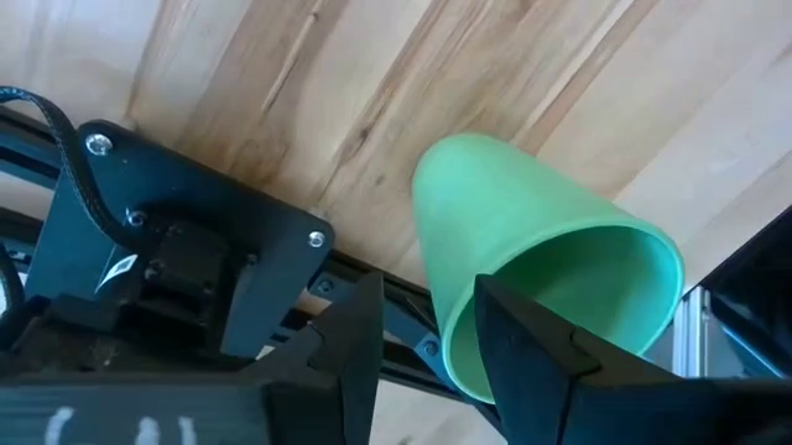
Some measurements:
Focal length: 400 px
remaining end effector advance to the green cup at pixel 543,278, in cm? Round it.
Approx. 6 cm
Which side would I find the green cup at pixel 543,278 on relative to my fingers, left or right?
Right
